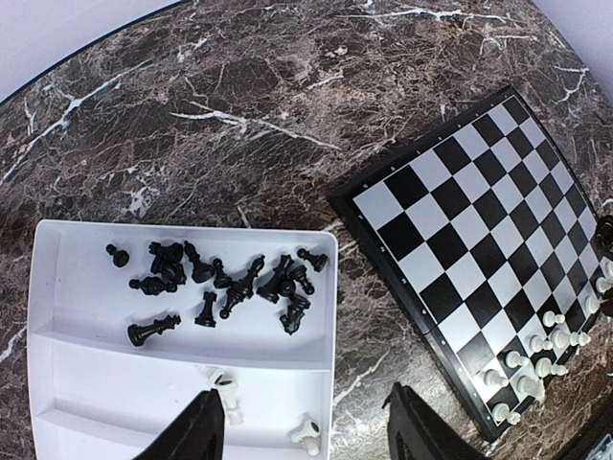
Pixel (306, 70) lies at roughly 31.5cm from the camera.
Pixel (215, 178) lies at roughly 28.5cm from the camera.
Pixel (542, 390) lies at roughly 21.2cm from the camera.
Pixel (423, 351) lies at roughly 26.2cm from the camera.
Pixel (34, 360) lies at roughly 21.0cm from the camera.
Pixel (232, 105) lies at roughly 30.2cm from the camera.
